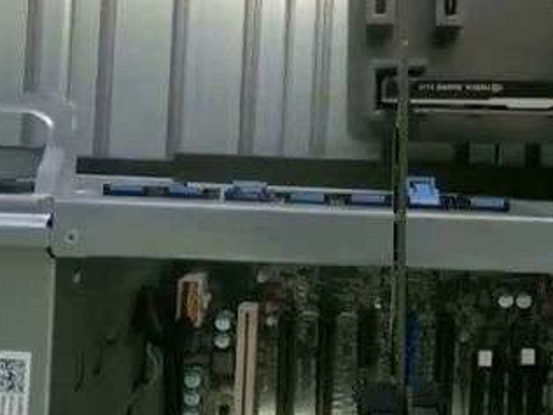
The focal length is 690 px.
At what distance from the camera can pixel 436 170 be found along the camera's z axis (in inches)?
14.45

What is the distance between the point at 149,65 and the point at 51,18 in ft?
0.197

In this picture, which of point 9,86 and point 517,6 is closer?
point 517,6

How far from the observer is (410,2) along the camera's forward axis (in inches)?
14.18

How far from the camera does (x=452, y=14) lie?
0.341 meters

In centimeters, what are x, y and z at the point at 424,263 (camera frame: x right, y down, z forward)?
(4.5, 1.7, 20.9)

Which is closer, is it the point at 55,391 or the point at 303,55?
the point at 55,391

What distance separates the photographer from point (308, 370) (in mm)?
367

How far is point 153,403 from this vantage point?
1.158ft

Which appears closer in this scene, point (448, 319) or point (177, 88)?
point (448, 319)

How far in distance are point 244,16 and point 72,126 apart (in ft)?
0.502

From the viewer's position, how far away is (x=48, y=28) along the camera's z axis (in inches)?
15.28

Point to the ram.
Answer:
(403, 228)

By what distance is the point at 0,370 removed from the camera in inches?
9.00

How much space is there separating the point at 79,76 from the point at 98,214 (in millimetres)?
193

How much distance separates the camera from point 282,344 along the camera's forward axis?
362mm

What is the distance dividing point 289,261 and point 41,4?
0.254 m

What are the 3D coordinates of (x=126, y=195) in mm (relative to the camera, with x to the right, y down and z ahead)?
(-51, -5, 250)
